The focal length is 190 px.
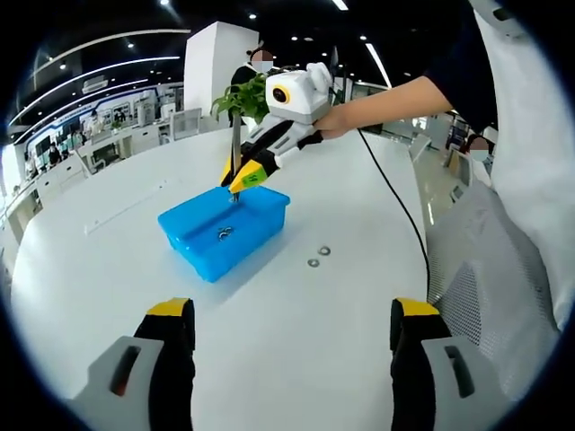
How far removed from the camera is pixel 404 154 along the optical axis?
3.132 ft

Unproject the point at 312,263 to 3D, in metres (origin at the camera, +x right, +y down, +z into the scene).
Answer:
(0.028, 0.063, 0.250)

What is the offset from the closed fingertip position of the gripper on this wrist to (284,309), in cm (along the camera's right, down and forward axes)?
(-1.1, 4.2, 7.5)

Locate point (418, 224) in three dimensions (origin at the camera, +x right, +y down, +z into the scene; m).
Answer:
(0.275, 0.015, 0.345)

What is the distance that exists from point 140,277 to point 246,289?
157 mm

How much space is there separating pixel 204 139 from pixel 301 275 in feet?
3.105

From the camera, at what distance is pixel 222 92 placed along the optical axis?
248.5 cm

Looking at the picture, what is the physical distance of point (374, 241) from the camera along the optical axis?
29.4cm

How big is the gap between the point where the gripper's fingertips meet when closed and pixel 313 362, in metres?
0.084

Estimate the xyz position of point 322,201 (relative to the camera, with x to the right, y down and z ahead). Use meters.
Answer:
(0.066, -0.032, 0.392)

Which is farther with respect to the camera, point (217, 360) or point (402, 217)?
point (402, 217)

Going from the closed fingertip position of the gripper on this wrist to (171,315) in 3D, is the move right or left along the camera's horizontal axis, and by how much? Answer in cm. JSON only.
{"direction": "left", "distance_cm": 6.6}

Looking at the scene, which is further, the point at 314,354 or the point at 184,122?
the point at 184,122

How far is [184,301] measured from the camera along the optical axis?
0.305ft

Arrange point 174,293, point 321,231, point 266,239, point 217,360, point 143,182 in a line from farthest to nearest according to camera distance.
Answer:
point 143,182, point 321,231, point 266,239, point 174,293, point 217,360

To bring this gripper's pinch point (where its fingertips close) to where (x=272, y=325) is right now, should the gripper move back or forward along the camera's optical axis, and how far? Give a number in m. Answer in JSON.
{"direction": "forward", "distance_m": 0.057}

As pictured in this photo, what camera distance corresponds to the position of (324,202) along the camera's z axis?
0.390 m

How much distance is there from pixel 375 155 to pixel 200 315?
0.885 m

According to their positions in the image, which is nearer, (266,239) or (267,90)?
(267,90)

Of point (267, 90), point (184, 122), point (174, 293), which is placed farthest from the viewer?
point (184, 122)

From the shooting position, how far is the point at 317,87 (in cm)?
19.3

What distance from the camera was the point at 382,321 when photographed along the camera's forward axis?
17.5cm

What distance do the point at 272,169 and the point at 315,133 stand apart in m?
0.094

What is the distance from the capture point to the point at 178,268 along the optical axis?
0.716ft

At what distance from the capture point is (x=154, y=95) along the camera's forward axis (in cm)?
362.6

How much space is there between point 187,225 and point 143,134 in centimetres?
251.1

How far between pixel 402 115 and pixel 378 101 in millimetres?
46
